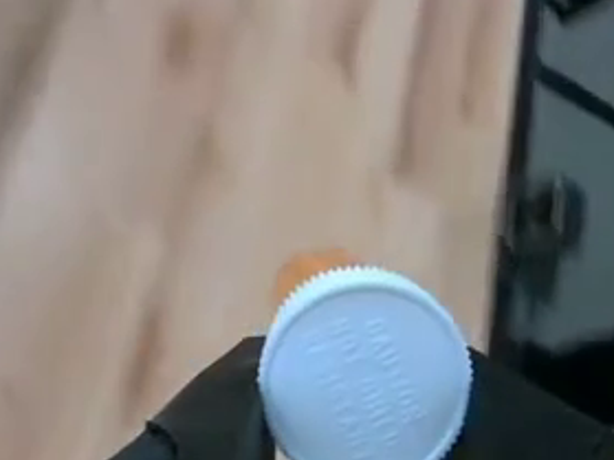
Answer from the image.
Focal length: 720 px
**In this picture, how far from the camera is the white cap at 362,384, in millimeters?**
Around 83 mm

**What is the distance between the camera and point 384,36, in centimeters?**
Around 49.7 cm

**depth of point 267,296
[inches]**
Around 15.9 in

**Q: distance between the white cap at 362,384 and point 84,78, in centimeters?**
Around 33.8 cm

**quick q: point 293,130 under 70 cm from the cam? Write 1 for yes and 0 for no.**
1

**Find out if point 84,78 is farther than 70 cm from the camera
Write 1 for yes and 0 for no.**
0

